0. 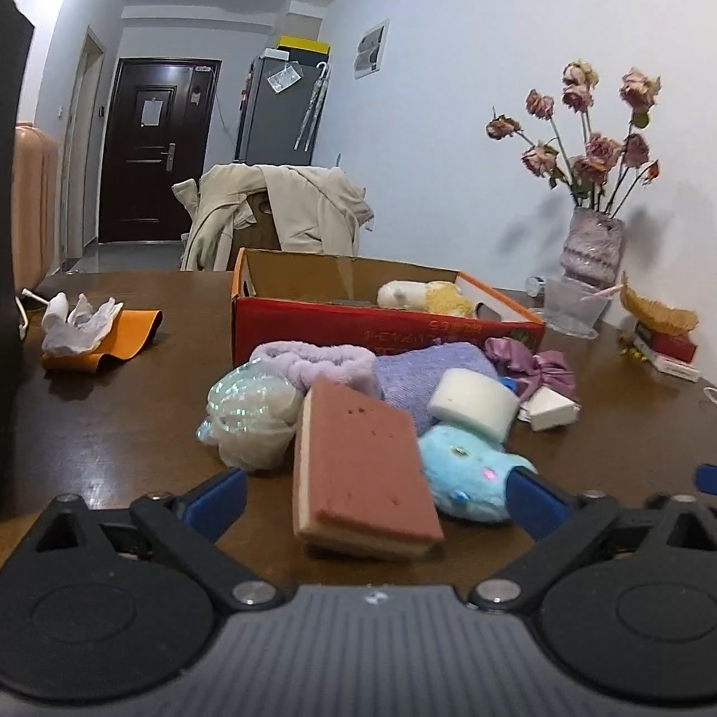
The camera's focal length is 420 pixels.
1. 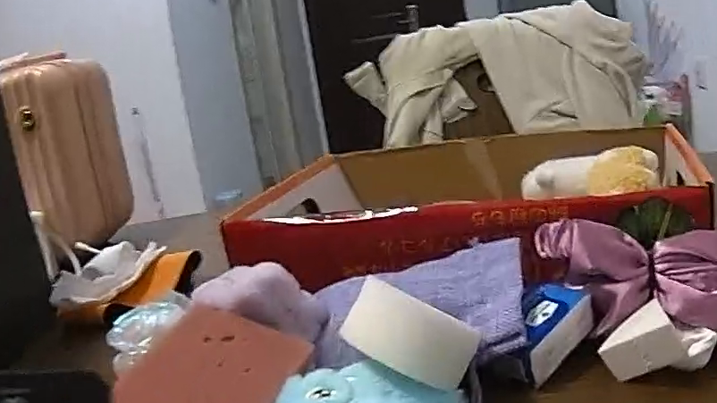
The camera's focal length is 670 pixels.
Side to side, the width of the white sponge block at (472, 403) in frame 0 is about 1.5 inches.
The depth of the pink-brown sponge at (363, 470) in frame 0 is 8.1 inches.
